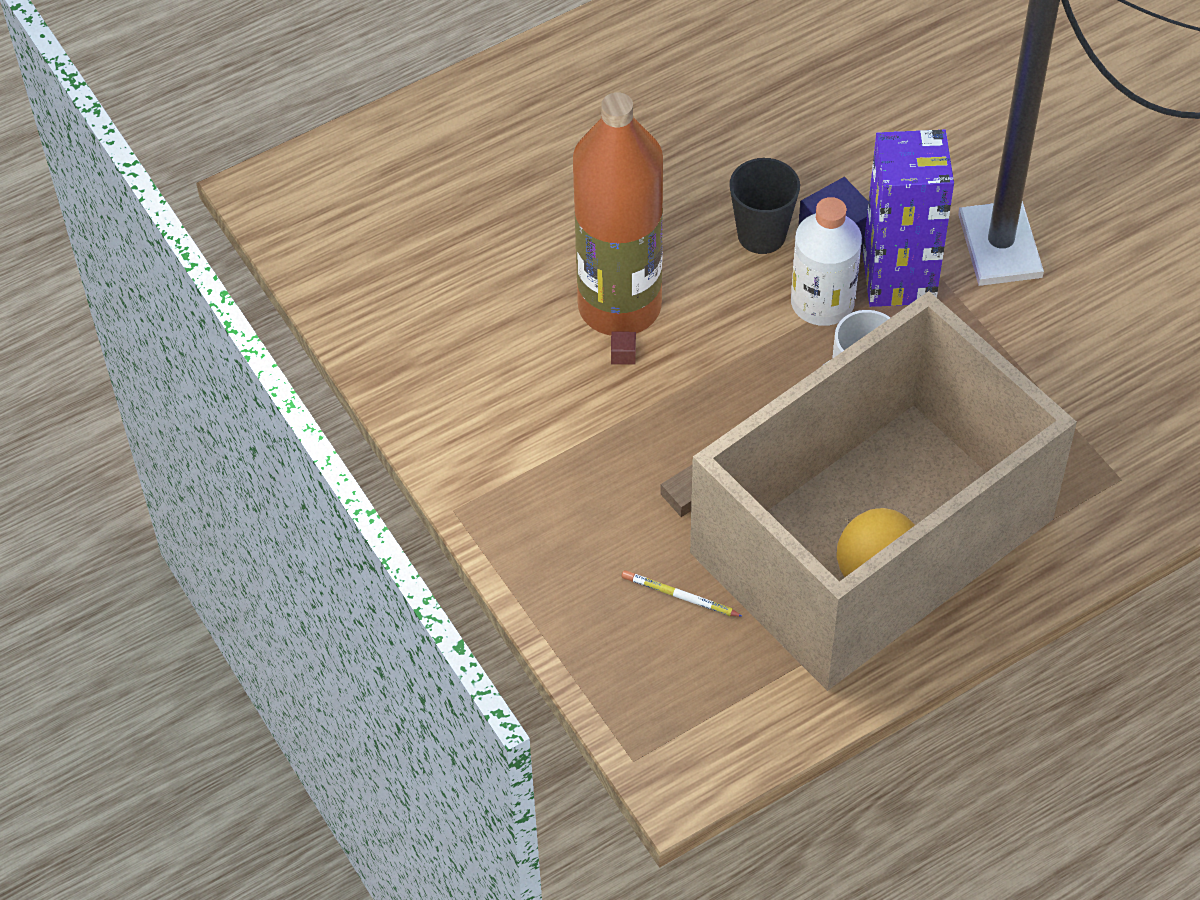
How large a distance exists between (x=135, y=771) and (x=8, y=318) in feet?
2.390

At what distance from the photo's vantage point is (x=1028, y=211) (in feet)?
9.199

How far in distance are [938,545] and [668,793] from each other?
0.339 metres

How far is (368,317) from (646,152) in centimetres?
38.8

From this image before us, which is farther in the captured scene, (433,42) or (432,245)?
(433,42)

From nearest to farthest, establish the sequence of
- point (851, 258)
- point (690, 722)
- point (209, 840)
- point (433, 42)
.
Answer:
point (690, 722) → point (851, 258) → point (209, 840) → point (433, 42)

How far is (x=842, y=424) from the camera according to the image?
257.3cm

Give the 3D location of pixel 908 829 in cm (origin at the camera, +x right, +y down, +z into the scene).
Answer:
(36.7, 45.2, 312.1)

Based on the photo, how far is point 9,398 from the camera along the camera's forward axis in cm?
349.0

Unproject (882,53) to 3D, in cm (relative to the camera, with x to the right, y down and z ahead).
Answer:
(31.6, -44.4, 293.3)

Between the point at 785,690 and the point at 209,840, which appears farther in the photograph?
the point at 209,840

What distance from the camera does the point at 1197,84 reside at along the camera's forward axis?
2.901 metres

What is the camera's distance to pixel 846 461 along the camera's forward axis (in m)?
2.623

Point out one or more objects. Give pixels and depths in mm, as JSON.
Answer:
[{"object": "cube", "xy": [623, 348], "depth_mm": 2679}, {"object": "bottle", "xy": [826, 264], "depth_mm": 2637}]

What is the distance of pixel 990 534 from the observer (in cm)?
249.3

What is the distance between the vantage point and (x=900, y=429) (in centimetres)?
264.4

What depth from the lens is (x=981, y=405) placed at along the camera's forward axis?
254.6cm

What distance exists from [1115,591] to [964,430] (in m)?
0.218
